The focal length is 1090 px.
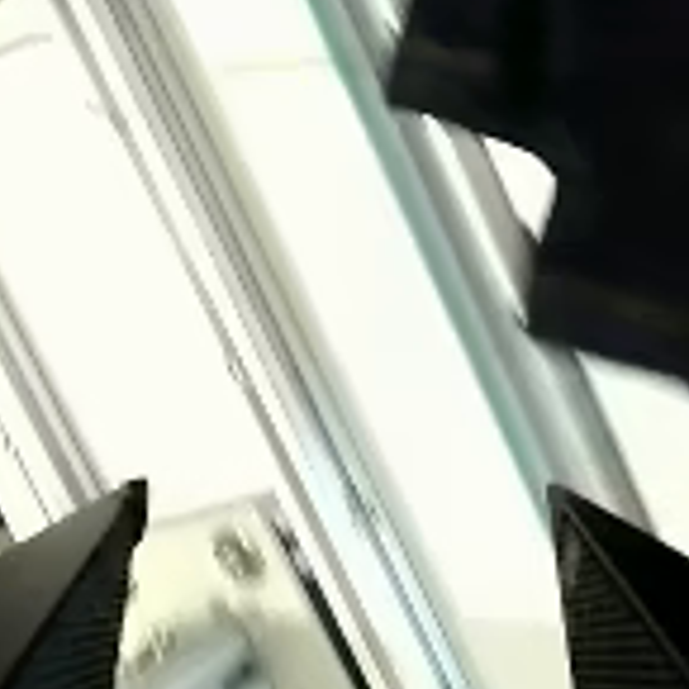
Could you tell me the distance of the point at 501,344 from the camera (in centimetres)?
28.2

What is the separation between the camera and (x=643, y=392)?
10.54 inches

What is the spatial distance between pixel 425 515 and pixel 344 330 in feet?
0.20

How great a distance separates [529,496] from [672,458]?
42mm

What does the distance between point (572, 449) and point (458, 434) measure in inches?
1.29

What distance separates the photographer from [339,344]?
314mm

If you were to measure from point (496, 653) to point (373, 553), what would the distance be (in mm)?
47

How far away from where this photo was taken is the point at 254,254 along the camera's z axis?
322 mm

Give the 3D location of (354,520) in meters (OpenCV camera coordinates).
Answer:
(0.003, 0.054, 0.333)

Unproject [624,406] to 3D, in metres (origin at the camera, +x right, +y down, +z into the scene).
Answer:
(0.069, 0.015, 0.272)

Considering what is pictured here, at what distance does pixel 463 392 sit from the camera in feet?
0.97

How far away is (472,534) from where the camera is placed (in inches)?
12.29

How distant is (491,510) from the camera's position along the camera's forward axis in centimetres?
30.5

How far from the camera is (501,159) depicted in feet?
0.85

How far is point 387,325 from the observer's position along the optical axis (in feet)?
0.99

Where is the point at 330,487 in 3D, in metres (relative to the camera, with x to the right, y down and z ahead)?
(-0.004, 0.044, 0.332)
